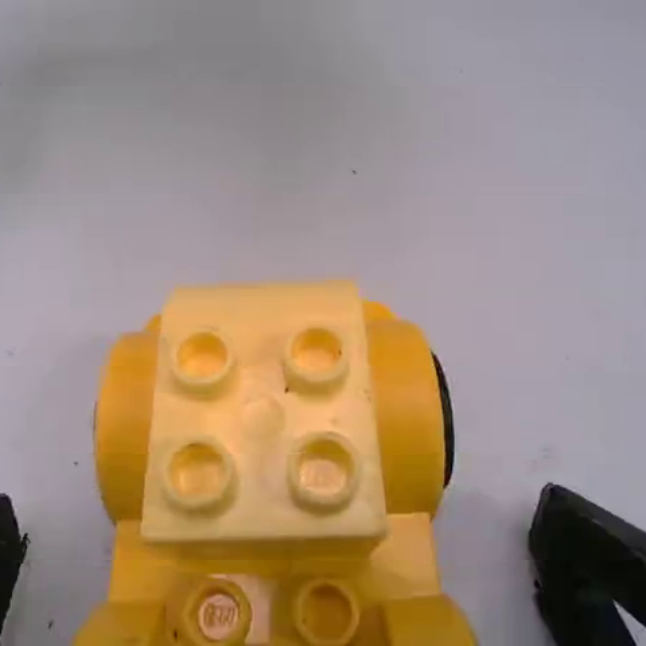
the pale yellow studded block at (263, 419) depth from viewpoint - 7.5 cm.
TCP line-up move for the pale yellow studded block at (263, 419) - Left 0.2 cm / up 2.8 cm.
